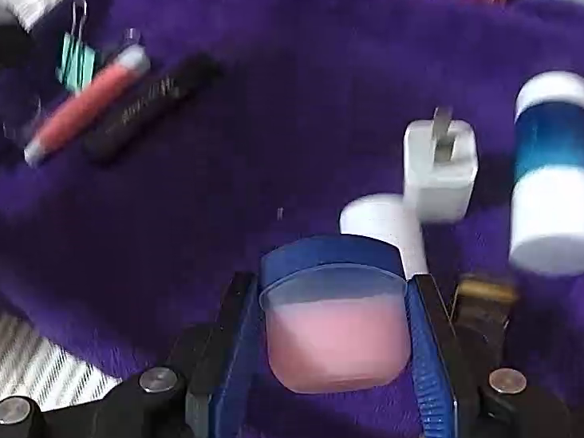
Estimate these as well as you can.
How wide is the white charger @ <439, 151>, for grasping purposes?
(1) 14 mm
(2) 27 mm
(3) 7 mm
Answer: 2
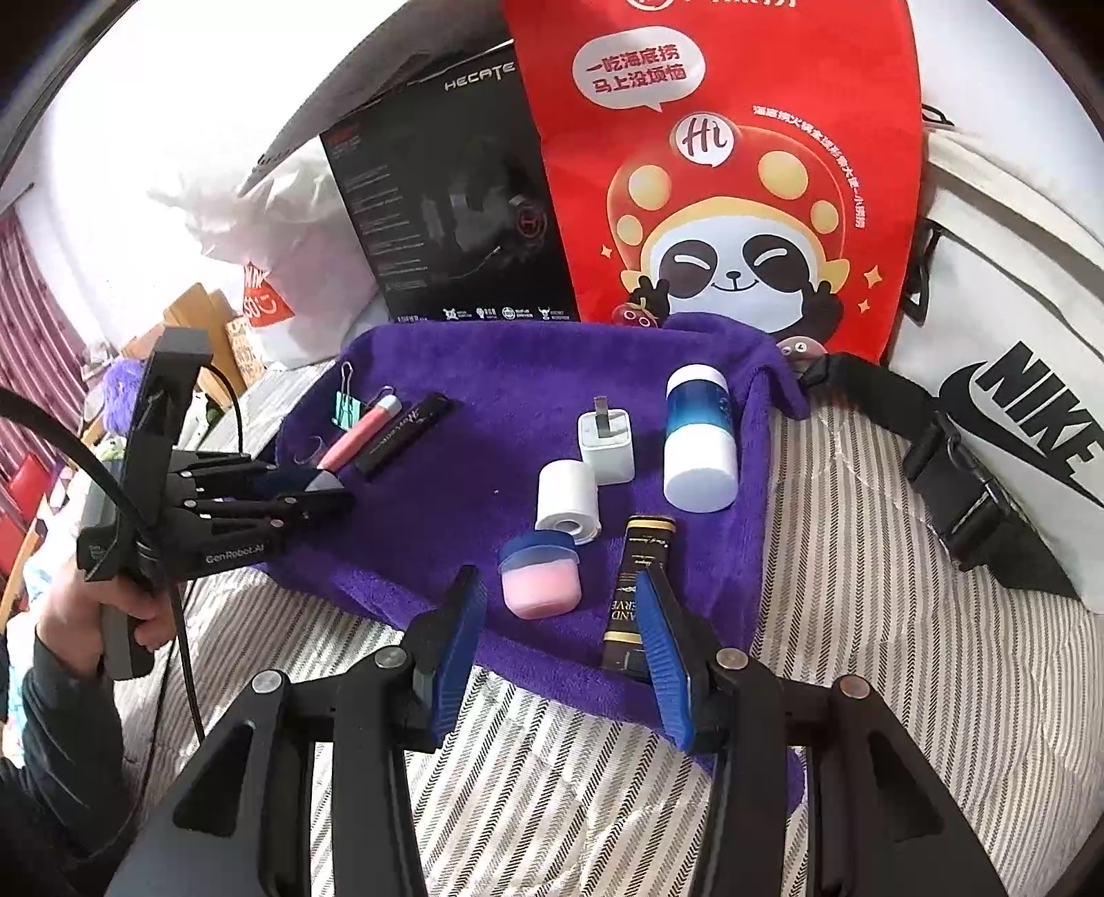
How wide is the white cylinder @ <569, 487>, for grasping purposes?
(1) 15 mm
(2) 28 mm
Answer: 2
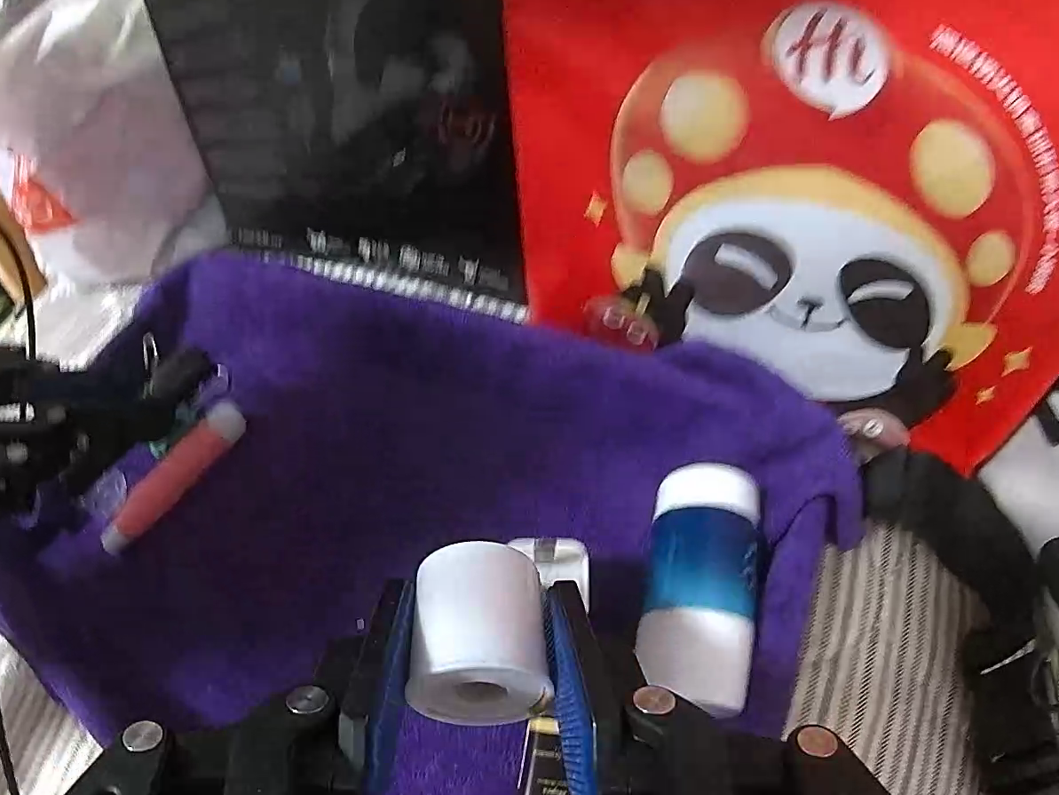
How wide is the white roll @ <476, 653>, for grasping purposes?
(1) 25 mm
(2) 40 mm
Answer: 1
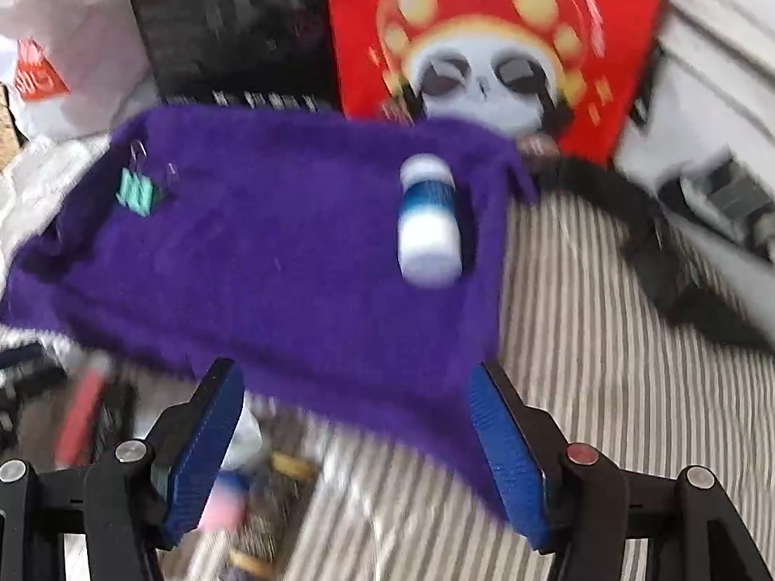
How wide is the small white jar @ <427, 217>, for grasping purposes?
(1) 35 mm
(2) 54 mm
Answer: 1
